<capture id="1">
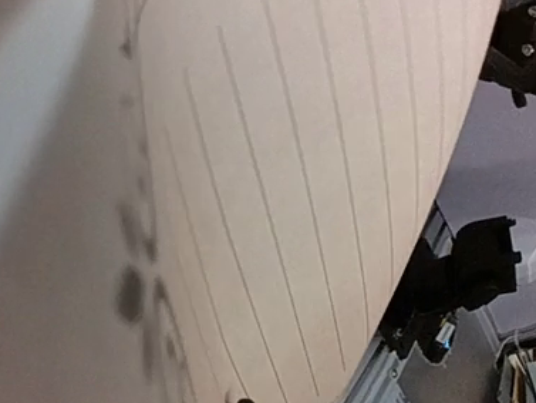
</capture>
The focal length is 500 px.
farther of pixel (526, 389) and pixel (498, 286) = pixel (526, 389)
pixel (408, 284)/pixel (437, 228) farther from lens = pixel (437, 228)
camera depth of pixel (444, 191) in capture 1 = 0.784 metres
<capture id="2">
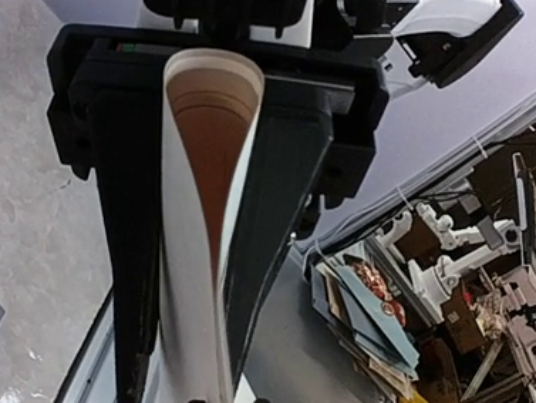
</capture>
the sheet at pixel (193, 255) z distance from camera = 0.098 metres
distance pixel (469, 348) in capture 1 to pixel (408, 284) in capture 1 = 0.206 metres
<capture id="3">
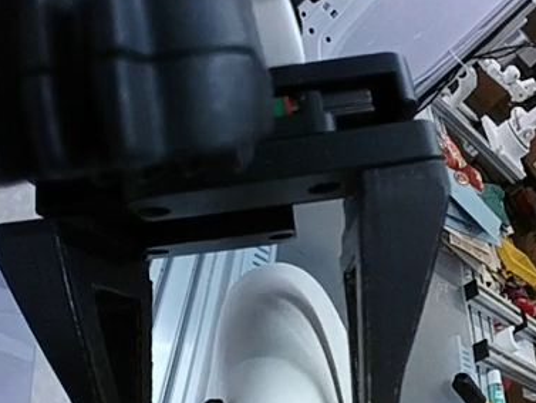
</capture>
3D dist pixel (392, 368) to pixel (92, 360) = 0.068 metres
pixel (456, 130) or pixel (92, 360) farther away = pixel (456, 130)
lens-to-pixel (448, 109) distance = 1.187 metres
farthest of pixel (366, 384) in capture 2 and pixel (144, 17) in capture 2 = pixel (366, 384) in capture 2
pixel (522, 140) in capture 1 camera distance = 0.685 metres
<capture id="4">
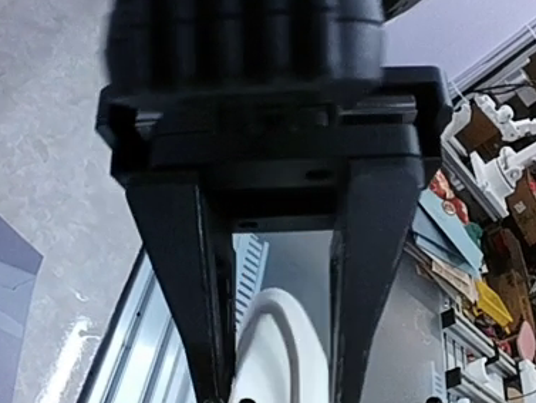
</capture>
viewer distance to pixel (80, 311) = 0.361 metres
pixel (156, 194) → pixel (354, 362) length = 0.071 metres
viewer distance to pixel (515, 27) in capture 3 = 0.666 metres
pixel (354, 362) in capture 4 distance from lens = 0.135 metres
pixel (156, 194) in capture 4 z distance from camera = 0.128 metres
